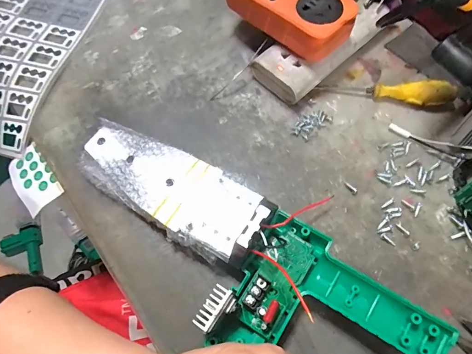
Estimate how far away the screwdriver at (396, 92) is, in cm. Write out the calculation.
Opposite edges: (317, 90), (459, 90)
Real size across the view ≈ 14.3 cm
Size in pixels = 459 - 317 = 142 px
Focal length ≈ 320 px
Distance = focal length · real size / size in pixels = 320 · 14.3 / 142 = 32.2 cm
